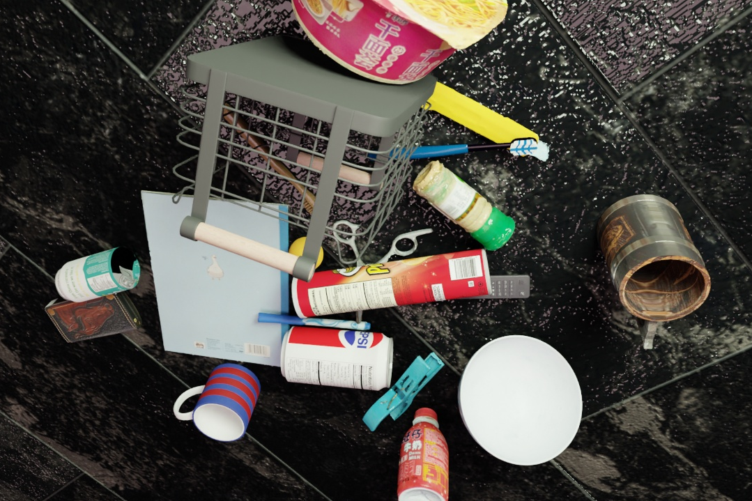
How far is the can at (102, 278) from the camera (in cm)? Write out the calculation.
Opposite edges: (55, 287), (139, 263)
Physical size across the line of sight ≈ 11.1 cm
Apparent size = √((139 − 55)² + (287 − 263)²) = 87 px
Focal length ≈ 640 px
Distance from the camera = focal length × physical size ÷ apparent size = 640 × 11.1 ÷ 87 = 81.7 cm
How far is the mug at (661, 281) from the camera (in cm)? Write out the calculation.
Opposite edges: (621, 200), (681, 318)
Physical size across the line of sight ≈ 13.0 cm
Apparent size = √((681 − 621)² + (318 − 200)²) = 132 px
Distance from the camera = focal length × physical size ÷ apparent size = 640 × 13.0 ÷ 132 = 63.0 cm
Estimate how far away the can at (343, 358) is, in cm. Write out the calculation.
Opposite edges: (280, 353), (392, 362)
Physical size across the line of sight ≈ 14.0 cm
Apparent size = √((392 − 280)² + (362 − 353)²) = 112 px
Distance from the camera = focal length × physical size ÷ apparent size = 640 × 14.0 ÷ 112 = 80.0 cm
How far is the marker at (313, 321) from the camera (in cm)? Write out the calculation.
Opposite edges: (257, 317), (370, 327)
Physical size across the line of sight ≈ 14.2 cm
Apparent size = √((370 − 257)² + (327 − 317)²) = 113 px
Distance from the camera = focal length × physical size ÷ apparent size = 640 × 14.2 ÷ 113 = 80.4 cm
